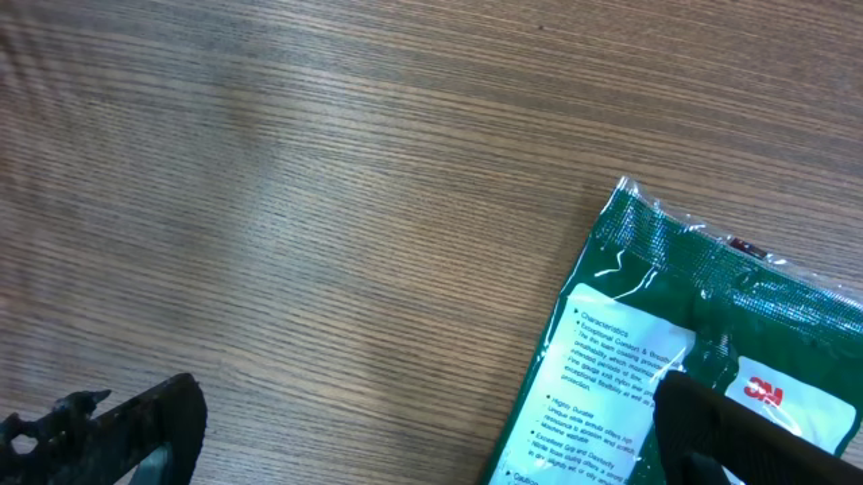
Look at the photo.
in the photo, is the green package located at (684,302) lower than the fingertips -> No
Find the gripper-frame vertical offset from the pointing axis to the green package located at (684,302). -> Down: 2.5 centimetres
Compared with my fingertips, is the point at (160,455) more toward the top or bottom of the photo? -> Bottom
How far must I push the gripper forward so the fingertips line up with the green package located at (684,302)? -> Approximately 7.6 centimetres
